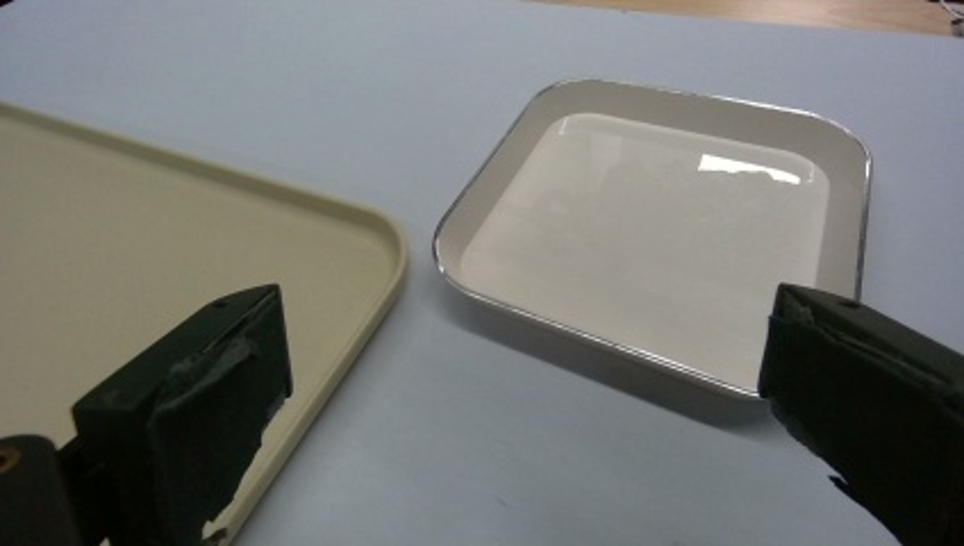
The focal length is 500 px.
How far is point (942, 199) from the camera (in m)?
0.213
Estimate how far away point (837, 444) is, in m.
0.073
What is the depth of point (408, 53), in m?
0.342
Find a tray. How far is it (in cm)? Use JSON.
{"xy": [653, 201], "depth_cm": 22.7}
